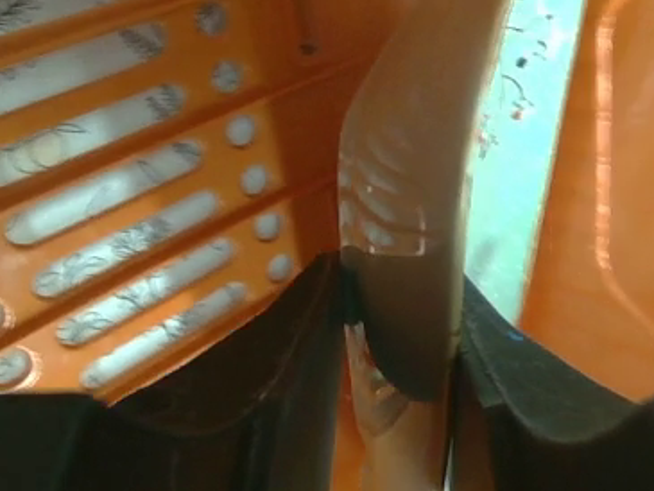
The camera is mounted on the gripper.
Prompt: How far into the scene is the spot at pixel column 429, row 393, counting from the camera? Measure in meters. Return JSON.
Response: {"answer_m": 0.124}

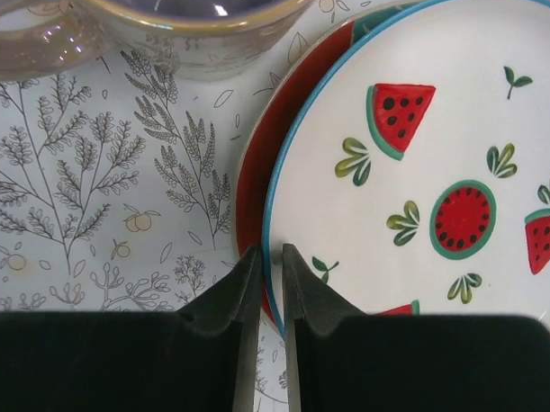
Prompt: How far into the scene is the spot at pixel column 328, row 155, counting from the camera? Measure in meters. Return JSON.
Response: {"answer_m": 0.158}

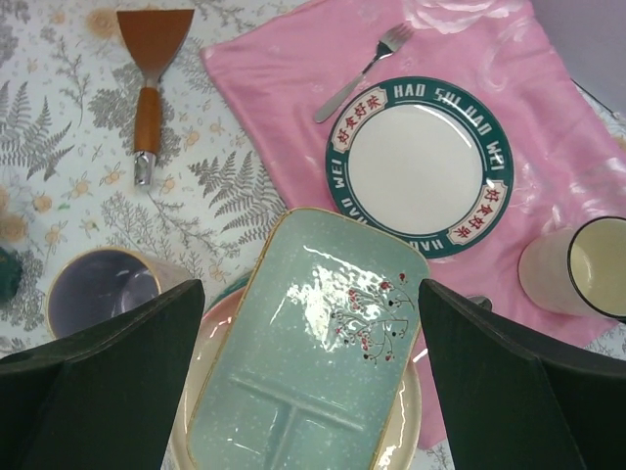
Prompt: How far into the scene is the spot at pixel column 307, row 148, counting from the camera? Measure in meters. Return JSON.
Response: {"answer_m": 0.419}

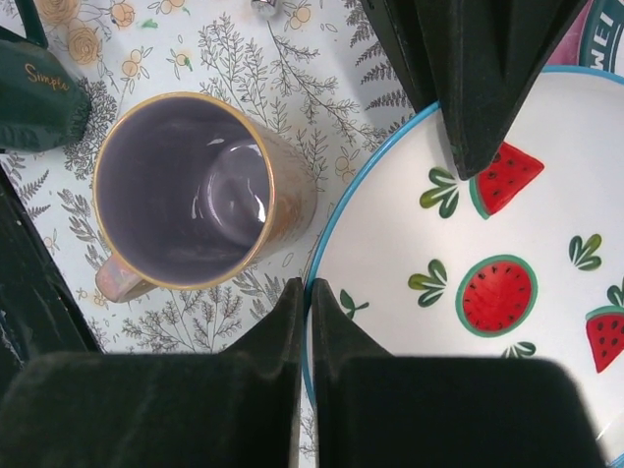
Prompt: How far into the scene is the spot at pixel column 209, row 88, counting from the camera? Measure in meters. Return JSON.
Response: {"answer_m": 0.280}

